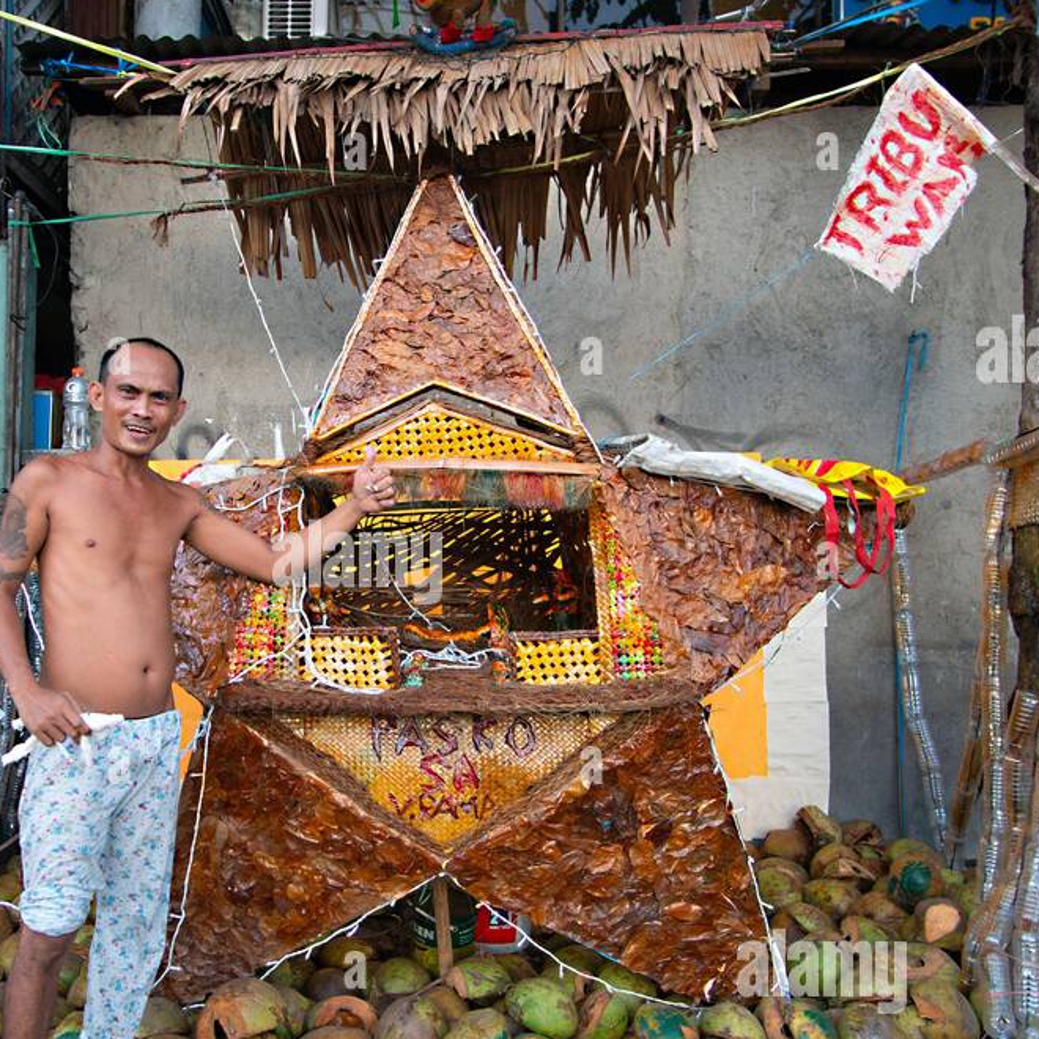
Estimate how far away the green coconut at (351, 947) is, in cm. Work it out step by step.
Endpoints: (312, 956), (384, 954)
Actual size ≈ 28.6 cm
Size in the image = sqrt((384 - 312)^2 + (956 - 954)^2) = 72 px
Focal length ≈ 1080 px
Depth = focal length * actual size / size in the image = 1080 * 28.6 / 72 = 429.0 cm
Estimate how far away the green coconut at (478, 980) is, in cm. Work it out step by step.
Endpoints: (444, 979), (512, 979)
Actual size ≈ 25.2 cm
Size in the image = 512 - 444 = 68 px
Depth = focal length * actual size / size in the image = 1080 * 25.2 / 68 = 400.2 cm
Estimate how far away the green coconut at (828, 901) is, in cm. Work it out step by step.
Endpoints: (803, 897), (860, 897)
Actual size ≈ 24.1 cm
Size in the image = 860 - 803 = 57 px
Depth = focal length * actual size / size in the image = 1080 * 24.1 / 57 = 456.6 cm
